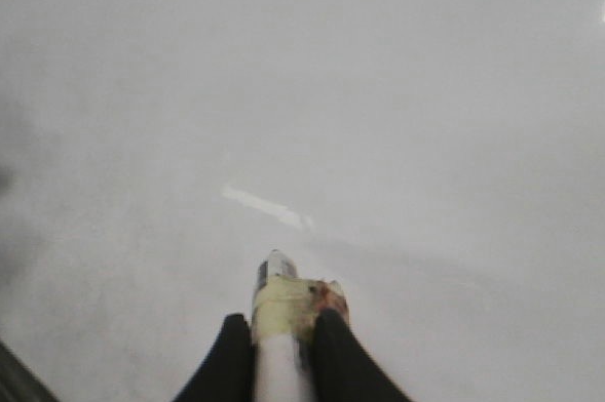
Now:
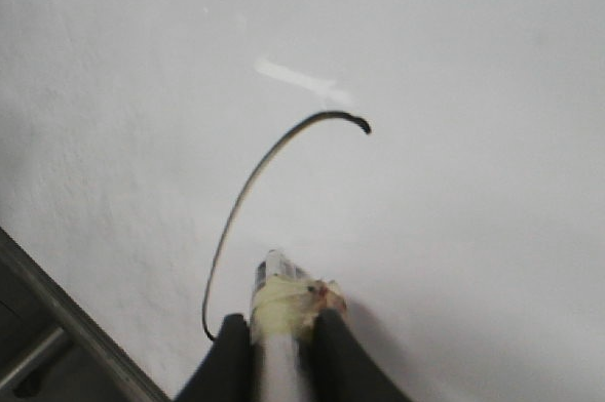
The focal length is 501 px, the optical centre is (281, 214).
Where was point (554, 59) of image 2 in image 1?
[457, 191]
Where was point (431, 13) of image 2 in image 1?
[376, 159]
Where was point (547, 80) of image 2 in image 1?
[454, 204]
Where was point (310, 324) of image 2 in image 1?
on the gripper
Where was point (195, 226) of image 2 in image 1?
[186, 318]
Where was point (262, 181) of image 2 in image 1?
[248, 278]
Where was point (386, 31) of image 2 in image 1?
[346, 169]
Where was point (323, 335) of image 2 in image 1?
on the gripper
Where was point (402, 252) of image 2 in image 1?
[359, 332]
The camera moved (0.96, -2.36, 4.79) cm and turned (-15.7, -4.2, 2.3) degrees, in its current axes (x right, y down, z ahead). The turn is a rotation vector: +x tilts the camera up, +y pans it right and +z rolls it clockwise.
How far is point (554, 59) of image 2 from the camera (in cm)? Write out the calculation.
In image 1: (457, 191)
Lens distortion: small
Without the rotation = (457, 191) rotated by (15.7, 4.2, -2.3) degrees = (507, 36)
Shift in x = 507 - 554 = -47 px
Pixels from centre = 507 - 281 = 226 px
Depth = (focal length * move right - pixels from centre * move ahead) / shift = (501 * 0.96 - 226 * 4.79) / (-47) = (480.96 - 1082.54) / (-47) = -601.58 / (-47) = 12.8 cm
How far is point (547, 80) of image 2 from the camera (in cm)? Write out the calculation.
In image 1: (454, 204)
Lens distortion: small
Without the rotation = (454, 204) rotated by (15.7, 4.2, -2.3) degrees = (502, 51)
Shift in x = 502 - 547 = -45 px
Pixels from centre = 502 - 281 = 221 px
Depth = (focal length * move right - pixels from centre * move ahead) / shift = (501 * 0.96 - 221 * 4.79) / (-45) = (480.96 - 1058.59) / (-45) = -577.63 / (-45) = 12.8 cm
